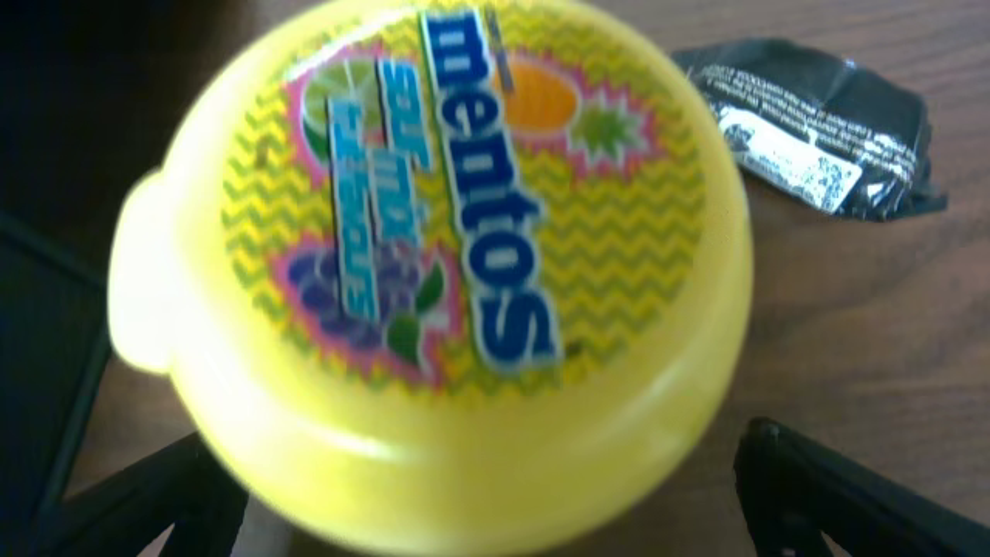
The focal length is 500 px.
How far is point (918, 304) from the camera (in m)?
0.136
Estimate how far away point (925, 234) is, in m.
0.145
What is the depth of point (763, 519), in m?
0.087
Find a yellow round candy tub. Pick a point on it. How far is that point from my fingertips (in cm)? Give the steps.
Where the fingertips would meet: pixel (489, 460), depth ≈ 9.5 cm
Yellow round candy tub: pixel (430, 268), depth ≈ 3.6 cm
Forward = object depth − fingertip depth = 3.6 − 9.5 = -5.9 cm
Right of the fingertips ≈ -0.4 cm
Down from the fingertips ≈ -3.5 cm
Straight-line distance = √(forward² + right² + down²) = √((-5.9)² + (-0.4)² + (-3.5)²) = 6.9 cm
